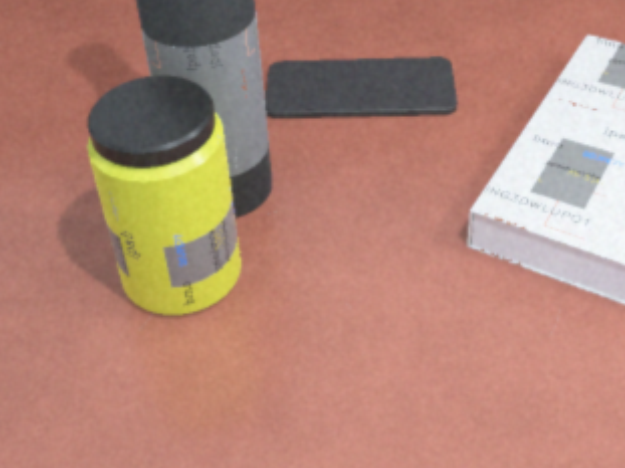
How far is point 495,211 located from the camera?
24.15 inches

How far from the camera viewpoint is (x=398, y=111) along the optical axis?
74.1cm

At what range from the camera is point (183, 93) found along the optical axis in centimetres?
54.4

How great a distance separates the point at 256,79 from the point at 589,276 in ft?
0.818

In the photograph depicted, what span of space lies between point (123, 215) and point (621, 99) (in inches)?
15.11

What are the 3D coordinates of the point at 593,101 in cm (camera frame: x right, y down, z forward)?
(21.0, -9.9, 69.2)

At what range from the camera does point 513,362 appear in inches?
22.44

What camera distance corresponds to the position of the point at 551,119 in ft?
2.229

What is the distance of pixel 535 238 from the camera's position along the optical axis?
604 millimetres

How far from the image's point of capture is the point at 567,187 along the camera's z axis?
0.627 metres

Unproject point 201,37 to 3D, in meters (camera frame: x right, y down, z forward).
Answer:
(-0.068, -0.122, 0.559)

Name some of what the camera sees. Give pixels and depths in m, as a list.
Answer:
- jar [165, 193]: 0.527 m
- phone [360, 87]: 0.764 m

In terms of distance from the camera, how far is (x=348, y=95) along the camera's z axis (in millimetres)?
756
